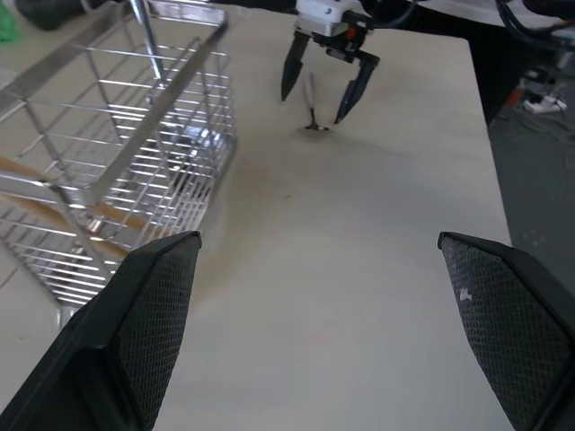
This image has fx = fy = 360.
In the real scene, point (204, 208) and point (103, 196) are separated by 5.5 inches, point to point.
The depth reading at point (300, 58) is 15.8 inches.
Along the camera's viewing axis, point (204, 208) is 11.5 inches out.
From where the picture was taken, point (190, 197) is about 11.5 inches away.
